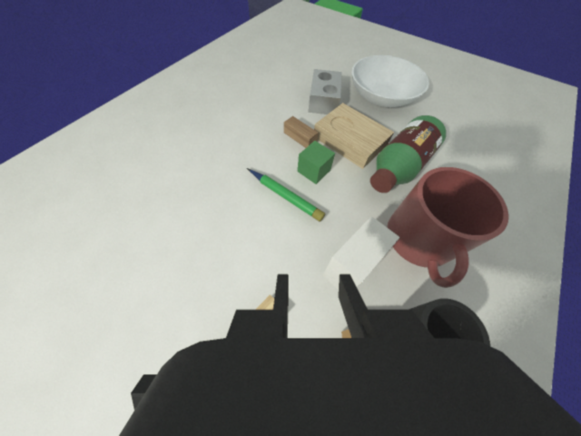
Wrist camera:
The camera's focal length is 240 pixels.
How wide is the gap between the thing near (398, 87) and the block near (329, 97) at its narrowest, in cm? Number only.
1.7
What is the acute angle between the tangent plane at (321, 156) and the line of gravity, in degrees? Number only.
89
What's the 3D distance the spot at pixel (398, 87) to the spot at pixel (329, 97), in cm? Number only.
16.3
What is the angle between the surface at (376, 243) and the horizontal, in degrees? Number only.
0
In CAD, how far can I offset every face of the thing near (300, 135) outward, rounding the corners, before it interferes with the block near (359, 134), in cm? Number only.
0.8
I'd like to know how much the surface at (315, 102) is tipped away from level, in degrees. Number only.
90
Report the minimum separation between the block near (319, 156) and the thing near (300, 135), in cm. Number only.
1.8
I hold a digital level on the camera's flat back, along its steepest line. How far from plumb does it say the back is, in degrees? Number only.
61
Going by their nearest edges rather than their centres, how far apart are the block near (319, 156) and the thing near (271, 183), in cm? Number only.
3.6
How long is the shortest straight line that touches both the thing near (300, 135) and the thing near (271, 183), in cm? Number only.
8.4
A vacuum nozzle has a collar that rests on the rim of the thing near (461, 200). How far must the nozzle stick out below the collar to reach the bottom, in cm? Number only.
7.9
